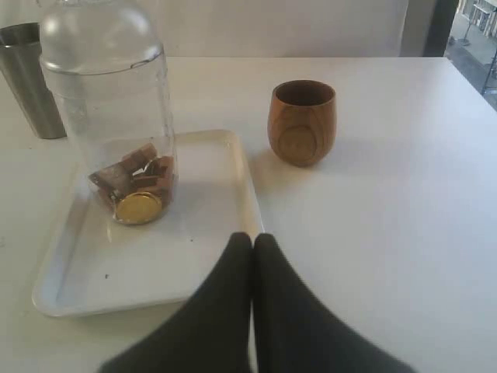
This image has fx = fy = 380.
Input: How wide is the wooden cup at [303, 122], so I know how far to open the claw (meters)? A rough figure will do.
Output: 0.08 meters
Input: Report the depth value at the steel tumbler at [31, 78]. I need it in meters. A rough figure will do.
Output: It's 0.46 meters away.
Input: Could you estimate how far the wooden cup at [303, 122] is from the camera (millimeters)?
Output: It's roughly 411 millimeters from the lens.
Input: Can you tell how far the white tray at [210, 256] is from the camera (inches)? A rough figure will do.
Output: Roughly 13 inches.
